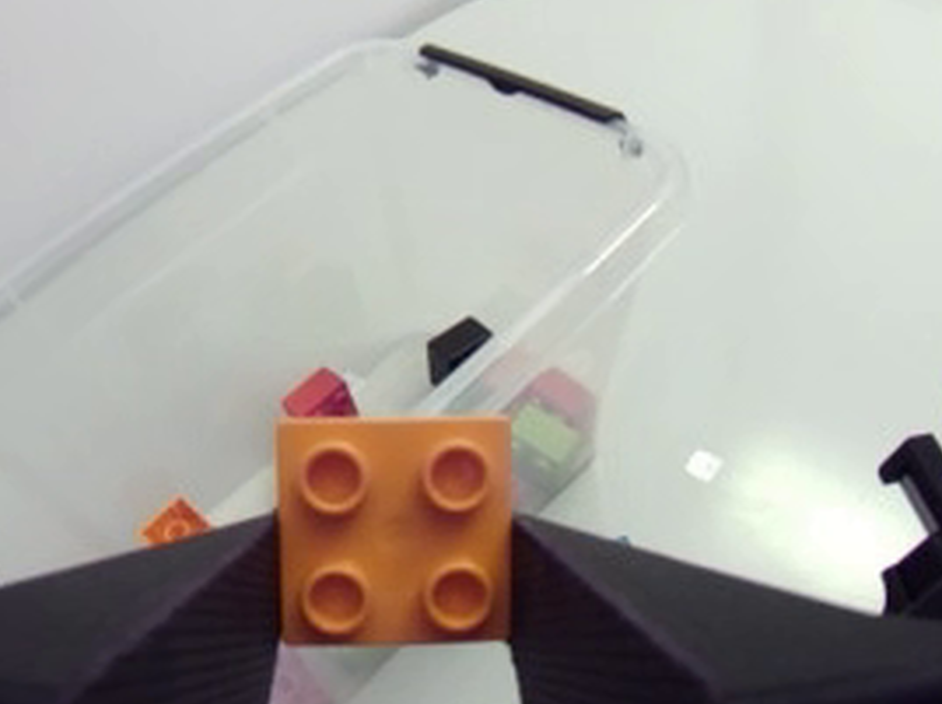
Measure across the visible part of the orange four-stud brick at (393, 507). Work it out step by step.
Real size ≈ 3.2 cm
Edges: (393, 418), (393, 646)
Size in the image = 646 - 418 = 228 px
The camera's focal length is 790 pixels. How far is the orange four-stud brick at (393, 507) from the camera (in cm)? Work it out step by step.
Depth = focal length * real size / size in the image = 790 * 3.2 / 228 = 11.1 cm
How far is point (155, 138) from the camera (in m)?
0.61
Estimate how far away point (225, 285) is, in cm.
36.9
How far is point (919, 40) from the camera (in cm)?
61.4
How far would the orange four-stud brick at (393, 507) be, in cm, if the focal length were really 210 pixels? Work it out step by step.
Depth = focal length * real size / size in the image = 210 * 3.2 / 228 = 2.9 cm
